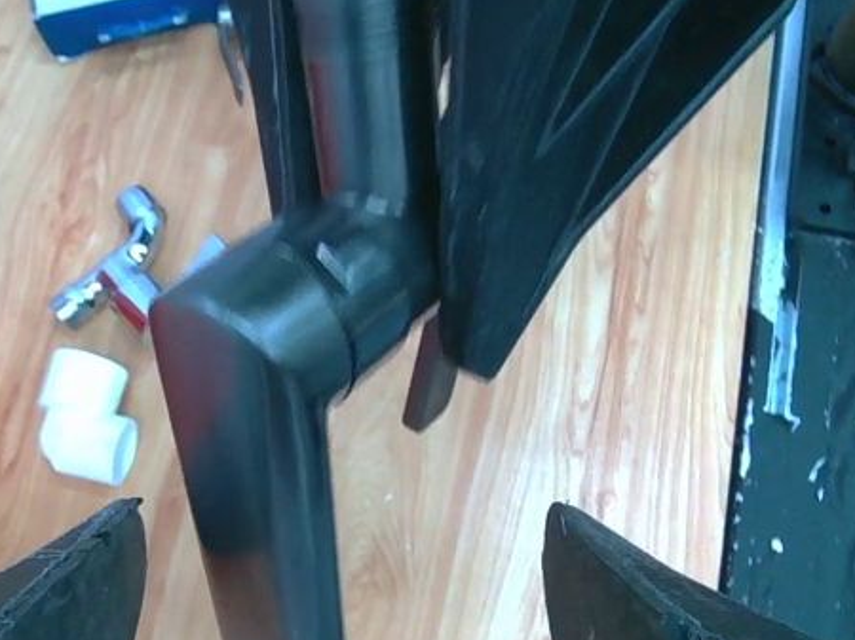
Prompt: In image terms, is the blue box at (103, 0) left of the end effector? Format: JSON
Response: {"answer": true}

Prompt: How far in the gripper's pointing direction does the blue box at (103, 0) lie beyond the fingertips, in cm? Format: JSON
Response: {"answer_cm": 38.7}

